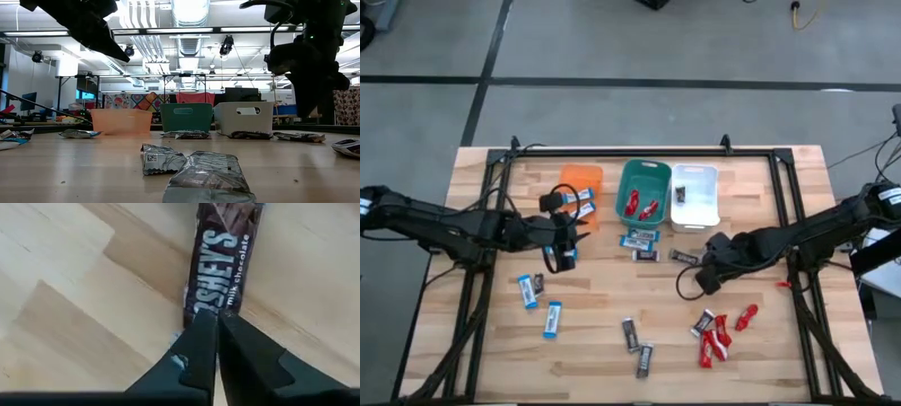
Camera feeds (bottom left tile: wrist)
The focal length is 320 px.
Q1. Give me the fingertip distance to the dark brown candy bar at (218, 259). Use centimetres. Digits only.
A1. 3.5

